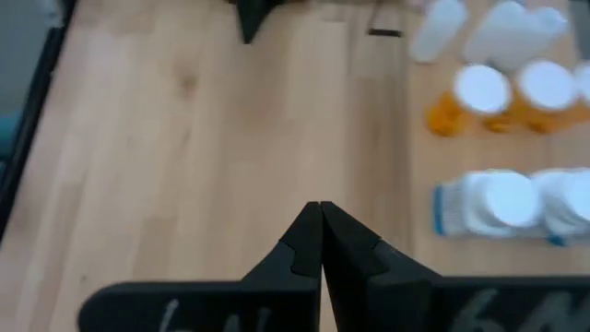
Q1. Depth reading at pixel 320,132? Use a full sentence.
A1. As far as I can tell, pixel 320,132 is 0.458 m from the camera.

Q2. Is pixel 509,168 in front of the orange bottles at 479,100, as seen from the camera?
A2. No

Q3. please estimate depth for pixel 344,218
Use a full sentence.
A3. The picture puts pixel 344,218 at a depth of 0.094 m.

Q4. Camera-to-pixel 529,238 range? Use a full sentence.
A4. The depth at pixel 529,238 is 0.271 m.

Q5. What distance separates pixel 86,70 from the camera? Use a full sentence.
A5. Pixel 86,70 appears at a camera distance of 0.485 m.

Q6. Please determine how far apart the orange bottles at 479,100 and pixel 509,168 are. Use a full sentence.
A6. A string stretched from the orange bottles at 479,100 to pixel 509,168 would measure 0.096 m.

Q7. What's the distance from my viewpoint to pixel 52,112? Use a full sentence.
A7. The camera is separated from pixel 52,112 by 0.464 m.

